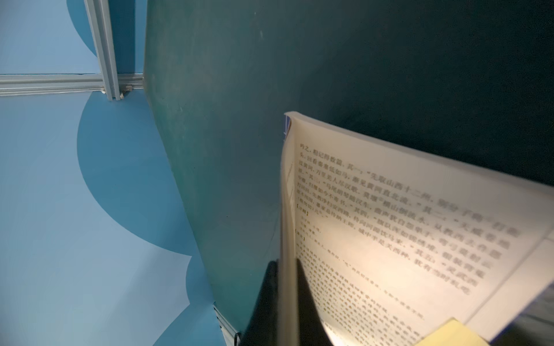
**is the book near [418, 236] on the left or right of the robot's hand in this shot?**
right

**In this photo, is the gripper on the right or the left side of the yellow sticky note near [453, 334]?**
left

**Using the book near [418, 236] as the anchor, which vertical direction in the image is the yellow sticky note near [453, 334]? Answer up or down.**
down

